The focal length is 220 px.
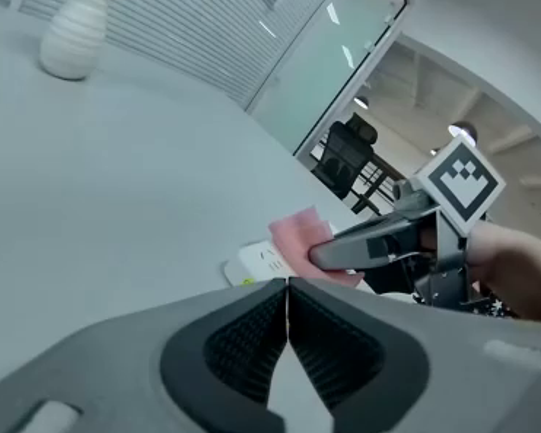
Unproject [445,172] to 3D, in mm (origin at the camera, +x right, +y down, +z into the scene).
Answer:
(145, -31, 147)

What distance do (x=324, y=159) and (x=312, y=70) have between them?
854mm

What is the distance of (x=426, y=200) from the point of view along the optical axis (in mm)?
167

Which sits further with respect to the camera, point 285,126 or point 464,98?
point 464,98

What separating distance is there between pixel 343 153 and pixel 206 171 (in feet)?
5.877

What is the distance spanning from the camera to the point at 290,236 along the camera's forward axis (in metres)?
0.233

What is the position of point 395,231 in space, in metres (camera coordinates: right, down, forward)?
(0.110, 0.016, 0.178)

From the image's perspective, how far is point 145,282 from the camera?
161 mm

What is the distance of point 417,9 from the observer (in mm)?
1346

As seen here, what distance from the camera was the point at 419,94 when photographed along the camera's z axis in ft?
9.949

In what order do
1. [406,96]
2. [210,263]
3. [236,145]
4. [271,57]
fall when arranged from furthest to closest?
[406,96], [271,57], [236,145], [210,263]

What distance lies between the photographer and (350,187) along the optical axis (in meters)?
1.933

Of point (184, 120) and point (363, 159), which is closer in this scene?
point (184, 120)

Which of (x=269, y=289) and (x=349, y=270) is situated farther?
(x=349, y=270)

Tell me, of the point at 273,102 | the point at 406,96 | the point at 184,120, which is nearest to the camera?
the point at 184,120

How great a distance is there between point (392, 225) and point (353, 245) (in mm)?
40

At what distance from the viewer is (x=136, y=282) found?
15.7cm

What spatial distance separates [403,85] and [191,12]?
4298 millimetres

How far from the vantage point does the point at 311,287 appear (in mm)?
101

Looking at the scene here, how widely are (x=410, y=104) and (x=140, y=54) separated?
447.1 cm

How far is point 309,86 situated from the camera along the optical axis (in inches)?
69.55

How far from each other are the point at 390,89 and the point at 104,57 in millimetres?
4589

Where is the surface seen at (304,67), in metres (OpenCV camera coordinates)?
(0.287, -1.339, 1.666)
